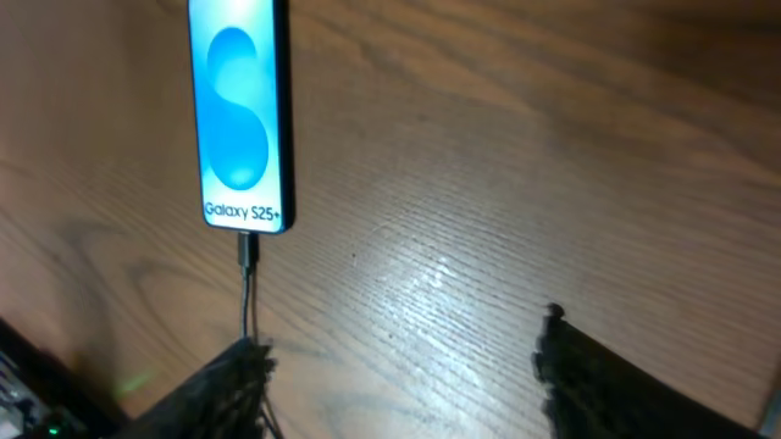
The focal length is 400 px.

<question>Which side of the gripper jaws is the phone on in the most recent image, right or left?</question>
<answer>Left</answer>
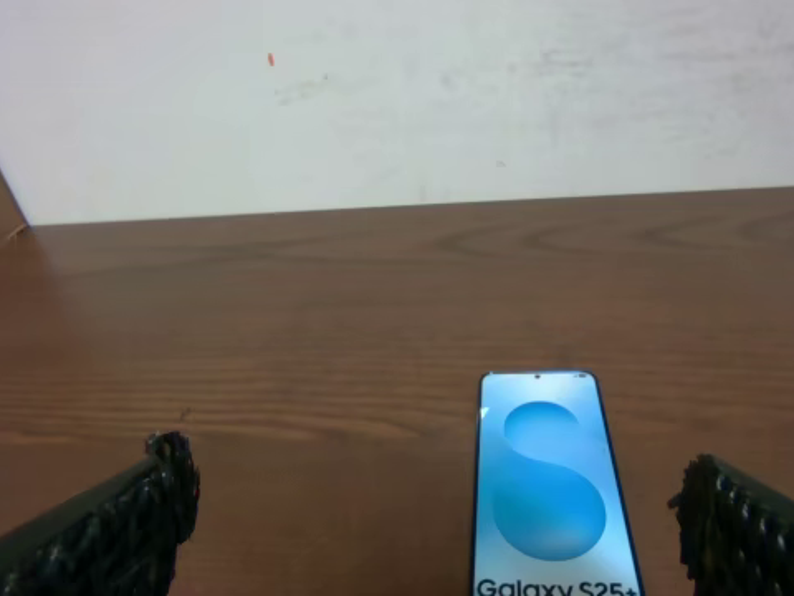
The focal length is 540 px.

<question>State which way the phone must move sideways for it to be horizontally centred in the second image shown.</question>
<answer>Left</answer>
